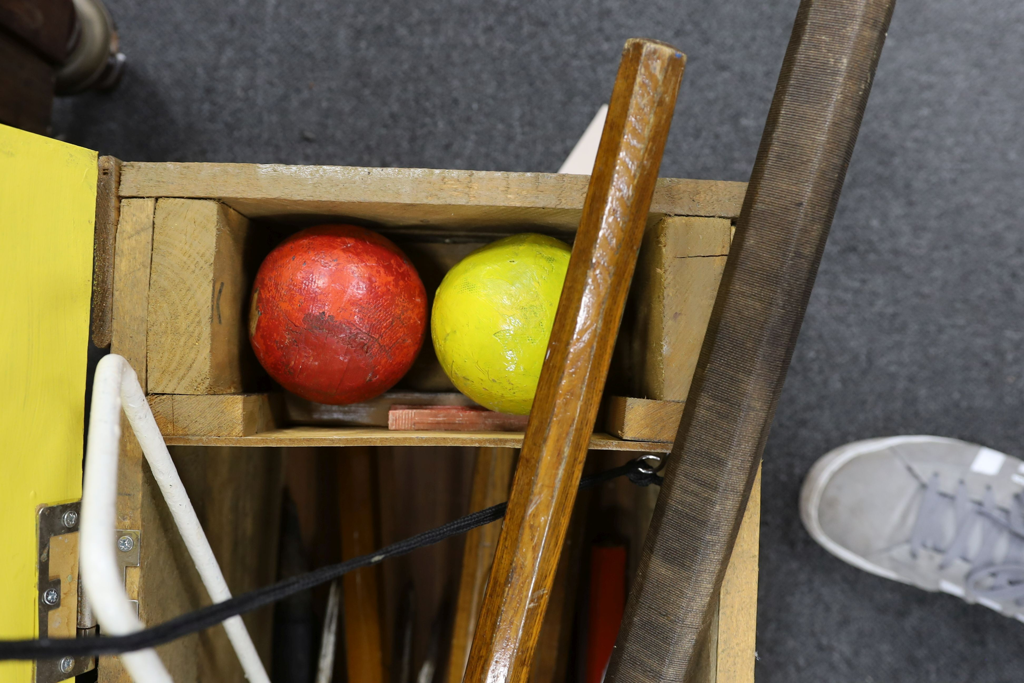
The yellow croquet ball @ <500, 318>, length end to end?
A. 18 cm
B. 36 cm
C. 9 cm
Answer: C
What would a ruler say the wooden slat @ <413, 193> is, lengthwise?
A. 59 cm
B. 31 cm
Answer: B
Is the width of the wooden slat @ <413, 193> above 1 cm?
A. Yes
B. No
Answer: A
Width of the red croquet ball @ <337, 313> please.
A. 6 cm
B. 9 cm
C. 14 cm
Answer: B
